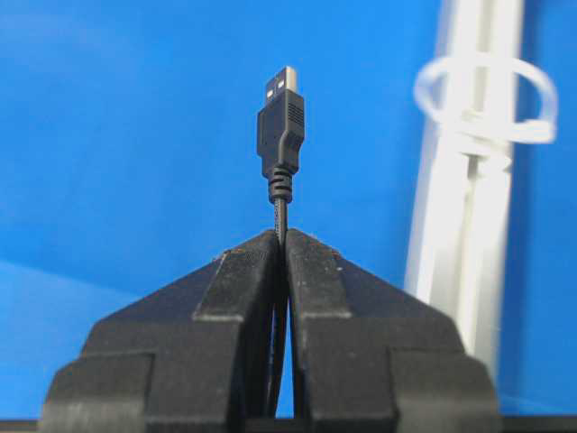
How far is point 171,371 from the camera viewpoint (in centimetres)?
7.9

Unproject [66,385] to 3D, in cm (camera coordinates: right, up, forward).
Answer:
(-2.9, -2.1, 7.8)

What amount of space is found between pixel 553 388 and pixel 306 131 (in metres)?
0.14

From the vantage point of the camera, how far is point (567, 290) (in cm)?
23.5

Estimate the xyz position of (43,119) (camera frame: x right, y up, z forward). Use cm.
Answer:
(-11.0, 4.8, 26.6)

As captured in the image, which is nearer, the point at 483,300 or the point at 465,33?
the point at 483,300

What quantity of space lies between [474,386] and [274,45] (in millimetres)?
233

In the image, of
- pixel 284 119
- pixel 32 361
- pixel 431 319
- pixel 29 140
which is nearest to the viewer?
pixel 431 319

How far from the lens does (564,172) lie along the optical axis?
0.841 ft

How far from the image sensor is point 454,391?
3.09 inches

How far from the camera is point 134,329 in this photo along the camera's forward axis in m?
0.09

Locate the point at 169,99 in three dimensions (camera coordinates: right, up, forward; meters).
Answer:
(-0.053, 0.058, 0.270)

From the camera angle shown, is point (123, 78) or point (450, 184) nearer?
point (450, 184)

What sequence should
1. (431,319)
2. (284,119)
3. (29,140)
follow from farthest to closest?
1. (29,140)
2. (284,119)
3. (431,319)

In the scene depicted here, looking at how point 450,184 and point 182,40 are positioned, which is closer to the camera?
point 450,184

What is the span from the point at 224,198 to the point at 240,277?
0.14 m

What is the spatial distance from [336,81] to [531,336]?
0.14m

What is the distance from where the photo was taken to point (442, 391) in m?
0.08

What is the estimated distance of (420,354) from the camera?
0.08 m

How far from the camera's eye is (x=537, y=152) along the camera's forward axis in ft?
0.85

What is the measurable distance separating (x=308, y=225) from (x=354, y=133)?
50 mm

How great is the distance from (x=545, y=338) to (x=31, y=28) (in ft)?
0.90

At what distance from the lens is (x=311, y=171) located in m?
0.26
